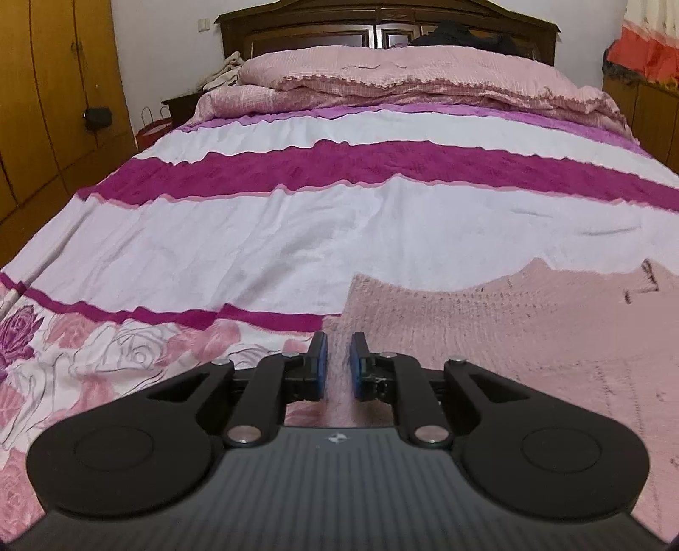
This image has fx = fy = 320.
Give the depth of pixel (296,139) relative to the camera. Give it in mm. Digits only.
555
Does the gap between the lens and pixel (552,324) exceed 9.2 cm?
yep
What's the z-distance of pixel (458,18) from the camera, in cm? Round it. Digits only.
133
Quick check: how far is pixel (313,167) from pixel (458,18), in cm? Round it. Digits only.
175
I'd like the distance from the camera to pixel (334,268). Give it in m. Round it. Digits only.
0.24
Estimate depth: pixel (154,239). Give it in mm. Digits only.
296
